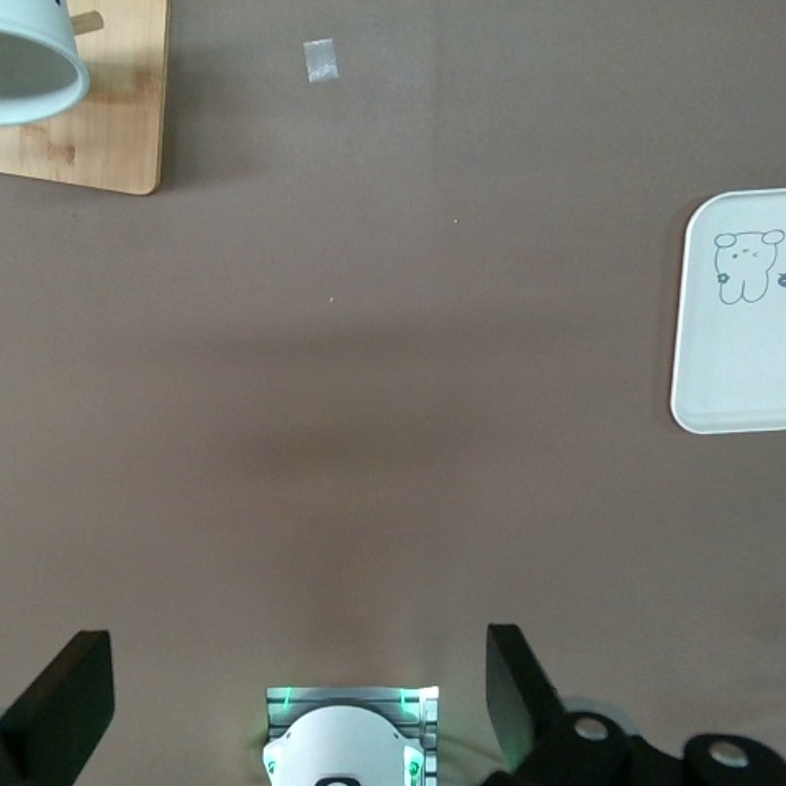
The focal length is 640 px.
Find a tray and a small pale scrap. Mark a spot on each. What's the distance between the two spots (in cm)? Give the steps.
Tray: pixel (770, 320), depth ≈ 56.7 cm
Small pale scrap: pixel (323, 69), depth ≈ 51.7 cm
Difference across the image ≈ 44.8 cm
Depth difference = 56.7 - 51.7 = 5.0 cm
Straight-line distance = sqrt(difference across the image^2 + depth difference^2) = sqrt(44.8^2 + 5.0^2) = 45.1 cm
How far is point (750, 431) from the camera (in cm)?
60.0
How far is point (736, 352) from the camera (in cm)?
57.7
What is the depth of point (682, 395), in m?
0.589
